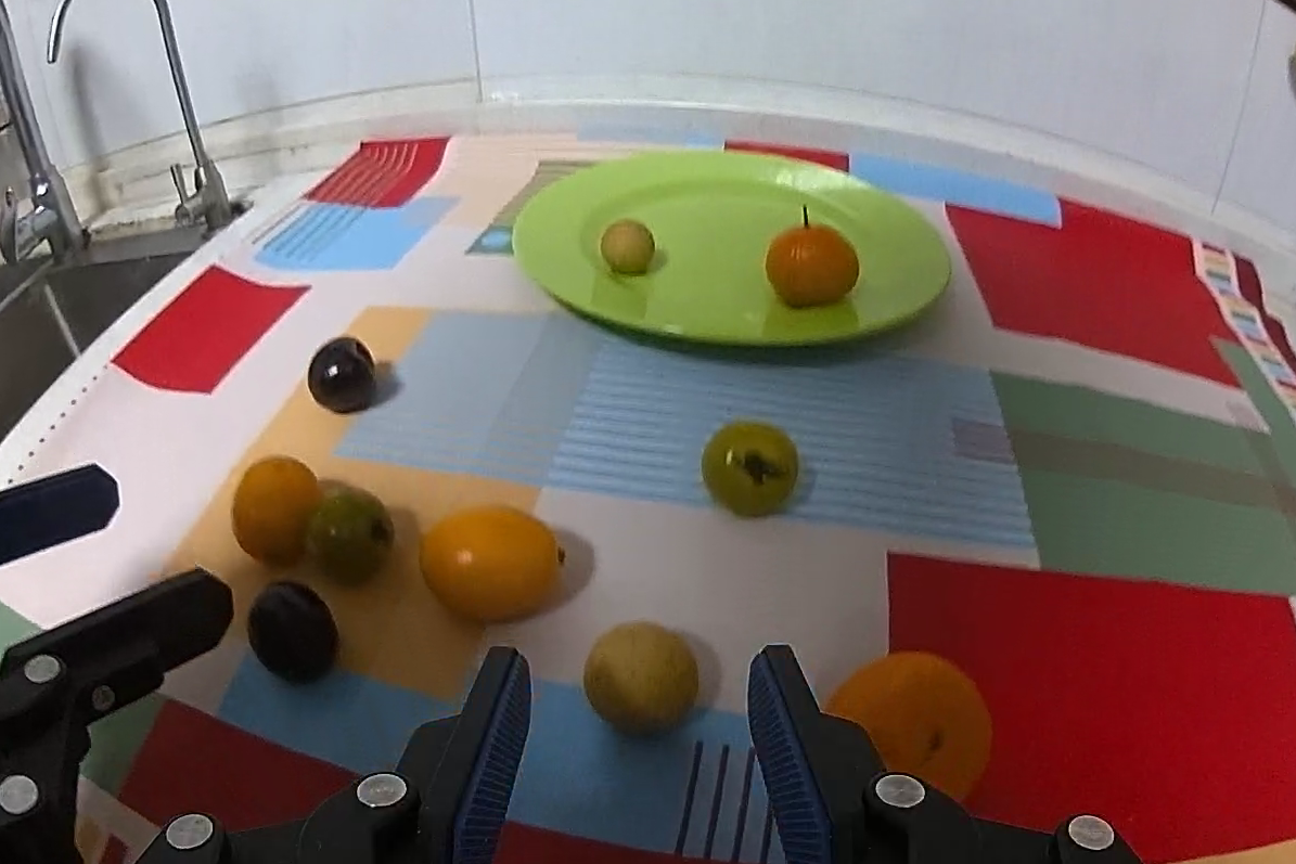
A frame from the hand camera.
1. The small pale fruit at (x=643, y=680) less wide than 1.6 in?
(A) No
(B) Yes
(B) Yes
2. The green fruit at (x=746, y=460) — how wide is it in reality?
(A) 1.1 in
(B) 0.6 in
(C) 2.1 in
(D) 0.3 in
(A) 1.1 in
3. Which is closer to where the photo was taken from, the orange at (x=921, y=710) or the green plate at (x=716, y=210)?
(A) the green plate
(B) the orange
(B) the orange
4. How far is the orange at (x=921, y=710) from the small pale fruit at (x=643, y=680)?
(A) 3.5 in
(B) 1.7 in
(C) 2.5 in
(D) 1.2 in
(C) 2.5 in
